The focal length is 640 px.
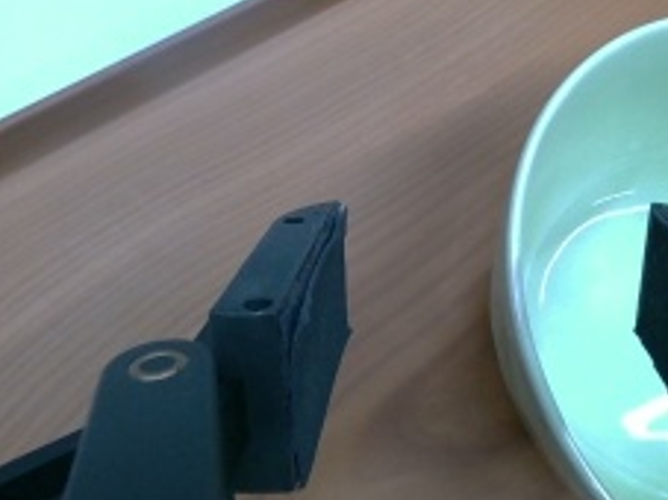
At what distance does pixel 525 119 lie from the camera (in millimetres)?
188

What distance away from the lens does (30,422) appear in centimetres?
15.7

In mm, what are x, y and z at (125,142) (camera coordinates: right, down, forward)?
(-54, -28, 177)

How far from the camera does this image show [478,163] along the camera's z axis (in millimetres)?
183

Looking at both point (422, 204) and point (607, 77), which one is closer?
point (607, 77)

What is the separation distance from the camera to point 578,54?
195 millimetres

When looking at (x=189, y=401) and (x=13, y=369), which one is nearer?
(x=189, y=401)

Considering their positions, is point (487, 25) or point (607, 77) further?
point (487, 25)

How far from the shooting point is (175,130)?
0.179 metres

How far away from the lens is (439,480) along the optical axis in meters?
0.159

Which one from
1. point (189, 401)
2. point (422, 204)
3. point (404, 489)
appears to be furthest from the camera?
point (422, 204)

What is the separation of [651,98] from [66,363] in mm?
153

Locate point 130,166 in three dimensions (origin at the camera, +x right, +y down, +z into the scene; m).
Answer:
(-0.052, -0.022, 0.175)

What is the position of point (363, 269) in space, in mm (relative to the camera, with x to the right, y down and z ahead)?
(8, 5, 172)

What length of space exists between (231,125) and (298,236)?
3.73 inches

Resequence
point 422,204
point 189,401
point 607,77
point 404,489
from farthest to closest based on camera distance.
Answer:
point 422,204 → point 404,489 → point 607,77 → point 189,401

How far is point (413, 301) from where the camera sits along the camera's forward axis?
0.559ft

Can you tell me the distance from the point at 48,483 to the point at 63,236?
0.350 ft

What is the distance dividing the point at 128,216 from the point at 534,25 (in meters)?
0.135

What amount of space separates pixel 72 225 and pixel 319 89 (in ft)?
0.242

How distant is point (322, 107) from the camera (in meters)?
0.184

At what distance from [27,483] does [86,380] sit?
0.093 meters

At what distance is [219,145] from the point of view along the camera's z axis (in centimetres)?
17.8
